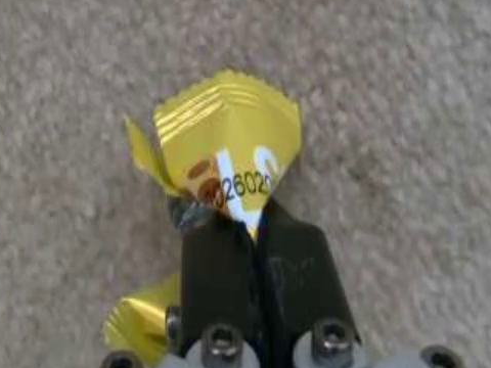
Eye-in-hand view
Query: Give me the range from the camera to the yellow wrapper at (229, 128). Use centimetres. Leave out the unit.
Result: 11.5
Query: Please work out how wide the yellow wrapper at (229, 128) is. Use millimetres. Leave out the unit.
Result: 33
